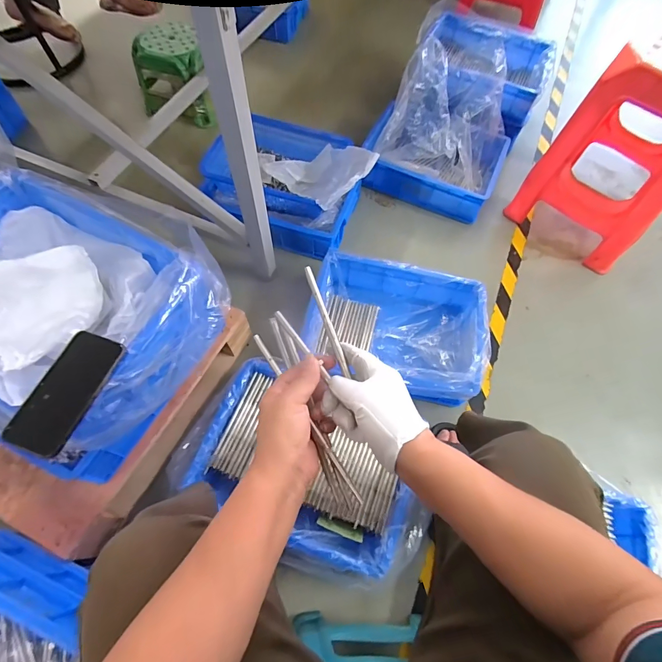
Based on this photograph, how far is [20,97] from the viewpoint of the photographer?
1578mm

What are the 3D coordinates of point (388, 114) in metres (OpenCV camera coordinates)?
(0.183, -0.673, 1.214)

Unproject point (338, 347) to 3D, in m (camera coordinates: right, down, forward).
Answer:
(0.008, 0.019, 0.401)

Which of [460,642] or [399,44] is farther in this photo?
[399,44]

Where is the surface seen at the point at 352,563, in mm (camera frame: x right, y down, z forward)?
(39, 403, 633)

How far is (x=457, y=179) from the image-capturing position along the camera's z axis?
3.993 ft

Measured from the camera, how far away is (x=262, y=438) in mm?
342

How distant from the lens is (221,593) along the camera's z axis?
284mm

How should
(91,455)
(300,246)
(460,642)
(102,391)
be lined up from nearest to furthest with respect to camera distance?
1. (460,642)
2. (102,391)
3. (91,455)
4. (300,246)

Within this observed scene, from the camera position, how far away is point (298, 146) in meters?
1.152

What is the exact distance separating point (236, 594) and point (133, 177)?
3.730 ft

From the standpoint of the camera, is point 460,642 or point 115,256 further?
point 115,256

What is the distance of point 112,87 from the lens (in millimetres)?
1645

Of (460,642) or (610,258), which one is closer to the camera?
(460,642)

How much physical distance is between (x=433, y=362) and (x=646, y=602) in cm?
66.3

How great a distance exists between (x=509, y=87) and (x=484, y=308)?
0.855 m

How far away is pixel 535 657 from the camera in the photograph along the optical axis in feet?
1.023

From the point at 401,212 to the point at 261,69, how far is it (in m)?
1.031

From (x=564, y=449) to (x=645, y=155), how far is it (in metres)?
1.379

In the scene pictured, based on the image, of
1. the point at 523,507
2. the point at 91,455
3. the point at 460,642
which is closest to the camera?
the point at 523,507

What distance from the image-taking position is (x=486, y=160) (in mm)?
1285

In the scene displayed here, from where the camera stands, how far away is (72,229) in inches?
27.03

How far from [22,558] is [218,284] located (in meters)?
0.513
